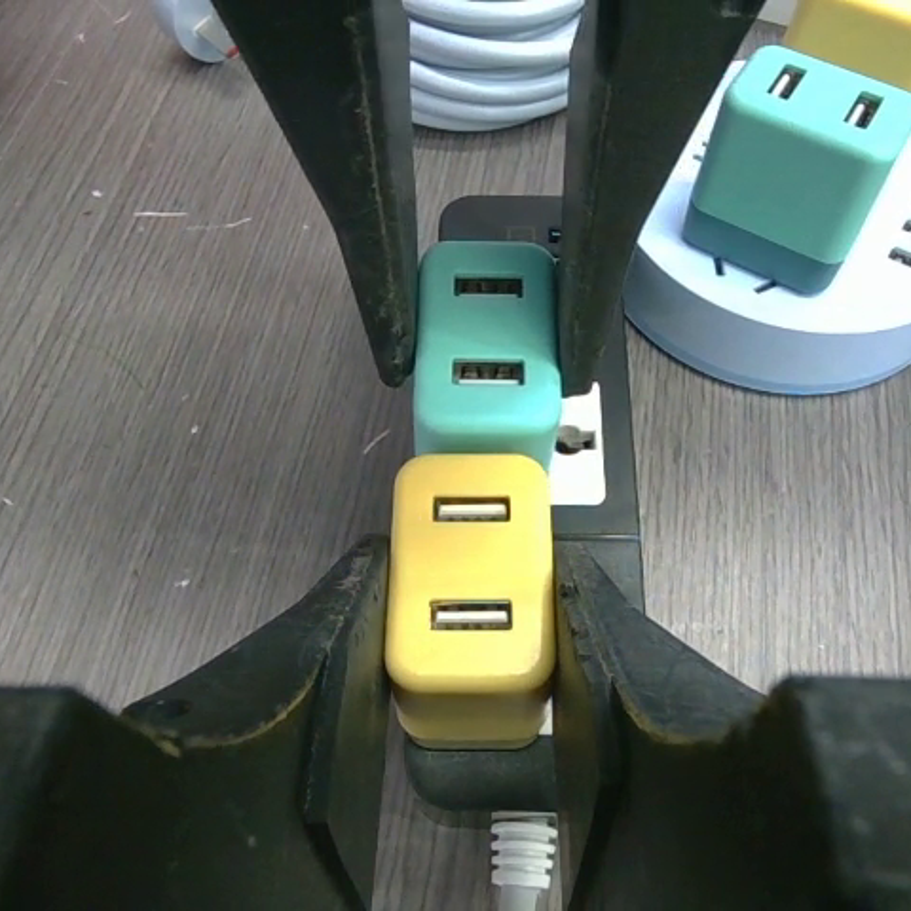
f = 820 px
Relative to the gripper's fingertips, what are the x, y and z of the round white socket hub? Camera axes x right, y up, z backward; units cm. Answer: (9.8, 5.5, -6.0)
